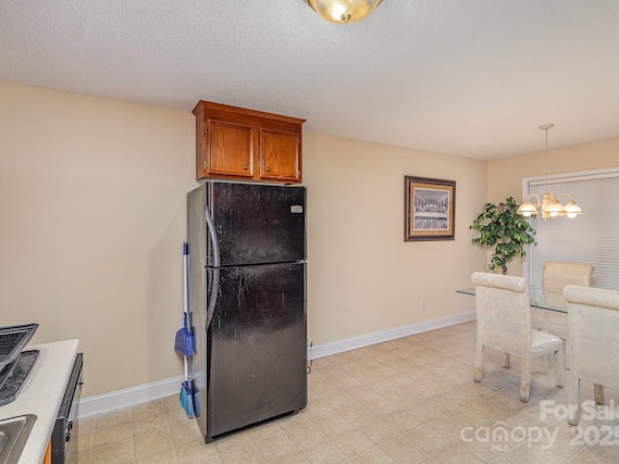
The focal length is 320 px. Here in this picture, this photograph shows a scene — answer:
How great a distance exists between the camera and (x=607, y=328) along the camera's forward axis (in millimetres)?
2059

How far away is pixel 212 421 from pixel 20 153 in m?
2.21

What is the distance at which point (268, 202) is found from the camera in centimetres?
225

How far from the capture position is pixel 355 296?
3.73 metres

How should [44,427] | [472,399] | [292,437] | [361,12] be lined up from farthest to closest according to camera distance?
[472,399], [292,437], [361,12], [44,427]

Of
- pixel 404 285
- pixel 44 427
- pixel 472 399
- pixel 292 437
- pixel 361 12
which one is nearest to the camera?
pixel 44 427

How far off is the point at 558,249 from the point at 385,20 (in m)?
4.04

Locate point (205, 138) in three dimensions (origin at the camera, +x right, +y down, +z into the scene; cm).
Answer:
(-82, -73, 253)

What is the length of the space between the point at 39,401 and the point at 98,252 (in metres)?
1.52

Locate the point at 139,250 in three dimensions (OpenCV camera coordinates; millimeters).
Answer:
(-1354, 147, 2557)

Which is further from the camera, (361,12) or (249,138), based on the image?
(249,138)

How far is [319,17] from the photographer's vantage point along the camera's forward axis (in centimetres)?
154

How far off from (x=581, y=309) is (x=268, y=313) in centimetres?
209

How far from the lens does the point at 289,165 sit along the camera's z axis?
2.90m

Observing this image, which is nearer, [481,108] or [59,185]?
[59,185]

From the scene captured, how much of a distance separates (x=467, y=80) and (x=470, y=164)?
282 cm

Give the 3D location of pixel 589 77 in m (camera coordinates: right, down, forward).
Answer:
(1.87, -1.03, 2.19)

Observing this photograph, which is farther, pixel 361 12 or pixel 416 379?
pixel 416 379

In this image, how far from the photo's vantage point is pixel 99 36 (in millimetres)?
1666

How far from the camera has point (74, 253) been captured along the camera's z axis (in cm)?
234

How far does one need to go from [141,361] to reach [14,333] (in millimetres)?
1316

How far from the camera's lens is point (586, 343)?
2.17 m

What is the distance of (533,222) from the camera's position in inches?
174
